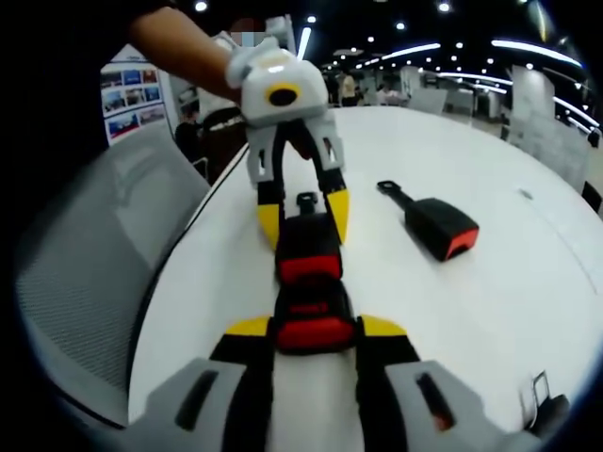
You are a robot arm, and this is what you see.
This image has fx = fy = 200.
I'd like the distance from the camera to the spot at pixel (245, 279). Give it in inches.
6.7 in
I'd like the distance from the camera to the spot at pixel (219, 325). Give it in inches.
5.3 in
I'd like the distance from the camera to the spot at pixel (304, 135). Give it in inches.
7.1 in
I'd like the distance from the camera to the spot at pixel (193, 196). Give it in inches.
12.7 in
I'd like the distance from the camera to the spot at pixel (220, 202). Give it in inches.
11.9 in
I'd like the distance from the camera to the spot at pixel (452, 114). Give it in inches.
152.3 in
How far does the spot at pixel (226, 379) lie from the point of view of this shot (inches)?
1.9 in
